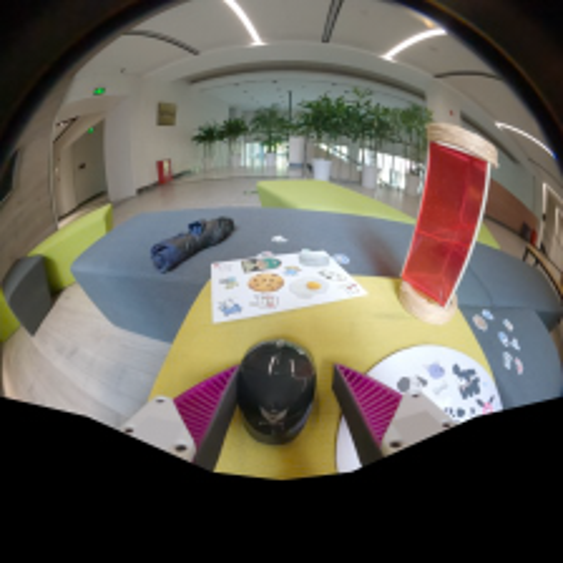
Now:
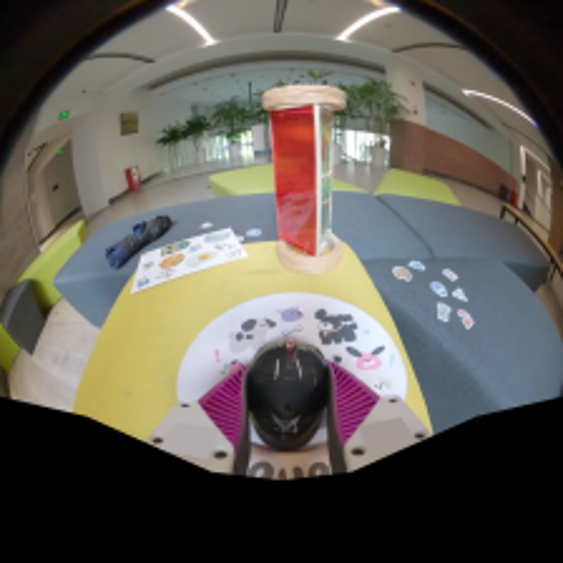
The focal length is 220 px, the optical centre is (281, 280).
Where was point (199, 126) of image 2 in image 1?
[237, 130]
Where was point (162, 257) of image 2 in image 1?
[247, 274]
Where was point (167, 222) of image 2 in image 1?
[229, 226]
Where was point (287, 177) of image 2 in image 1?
[441, 221]
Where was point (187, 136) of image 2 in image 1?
[223, 138]
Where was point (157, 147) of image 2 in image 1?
[191, 143]
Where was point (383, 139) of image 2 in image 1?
[419, 167]
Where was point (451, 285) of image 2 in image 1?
[509, 335]
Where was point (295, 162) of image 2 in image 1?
[455, 209]
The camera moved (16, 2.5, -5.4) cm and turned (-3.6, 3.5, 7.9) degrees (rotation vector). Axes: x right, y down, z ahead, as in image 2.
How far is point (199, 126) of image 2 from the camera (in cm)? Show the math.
Match in image 1: (237, 130)
Lens distortion: too large to triangulate
Estimated depth: about 434.6 cm
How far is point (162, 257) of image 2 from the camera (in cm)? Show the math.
Match in image 1: (247, 274)
Lens distortion: too large to triangulate
Estimated depth: about 38.5 cm
